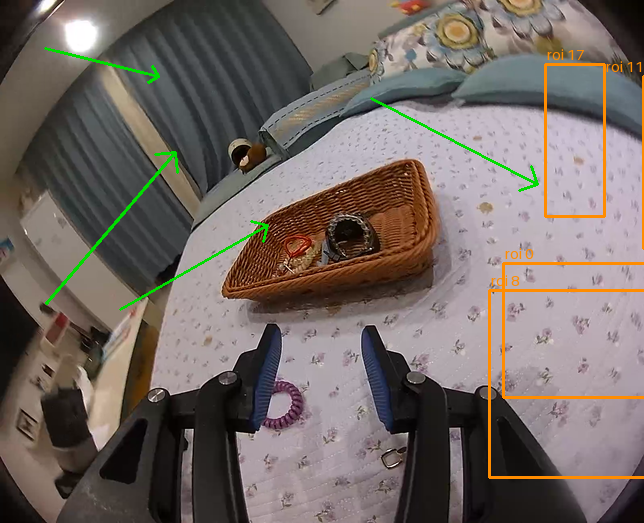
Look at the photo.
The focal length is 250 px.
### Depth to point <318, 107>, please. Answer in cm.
104.8 cm.

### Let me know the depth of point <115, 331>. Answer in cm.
It's about 91.5 cm away.

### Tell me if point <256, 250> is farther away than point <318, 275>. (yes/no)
yes

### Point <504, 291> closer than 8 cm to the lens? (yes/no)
no

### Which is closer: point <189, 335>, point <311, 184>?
I'd say point <189, 335>.

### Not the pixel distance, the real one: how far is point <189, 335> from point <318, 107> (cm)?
It comes to 115.7 cm.

